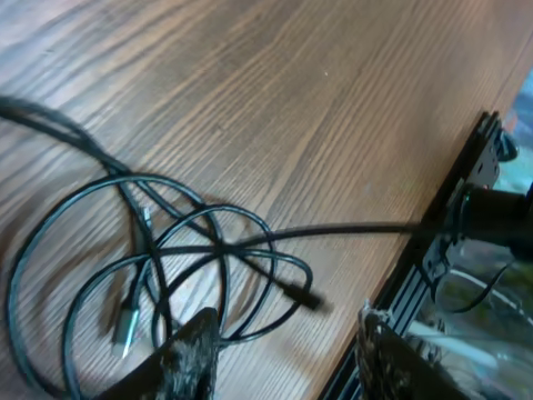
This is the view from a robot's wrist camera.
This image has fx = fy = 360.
Compute the displacement from the fingertips to the small plug at x=123, y=333 in the end-effector frame.
[a] 10 centimetres left / 10 centimetres down / 9 centimetres forward
[b] 10 centimetres left / 10 centimetres up / 9 centimetres forward
[c] 10 centimetres right / 10 centimetres up / 9 centimetres forward
[d] 10 centimetres right / 10 centimetres down / 9 centimetres forward
a
